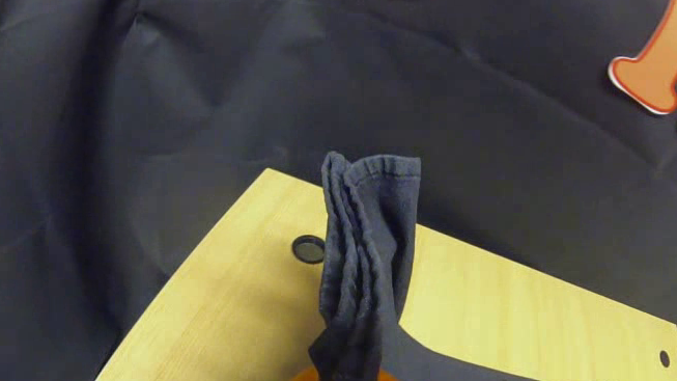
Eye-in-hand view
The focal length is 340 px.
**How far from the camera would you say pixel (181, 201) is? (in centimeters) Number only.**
65.8

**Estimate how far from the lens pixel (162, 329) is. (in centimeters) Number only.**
29.2

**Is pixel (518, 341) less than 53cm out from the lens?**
yep

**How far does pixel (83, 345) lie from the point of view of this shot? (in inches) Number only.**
18.6

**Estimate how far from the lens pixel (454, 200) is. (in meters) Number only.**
0.554

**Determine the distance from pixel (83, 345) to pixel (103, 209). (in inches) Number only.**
13.9

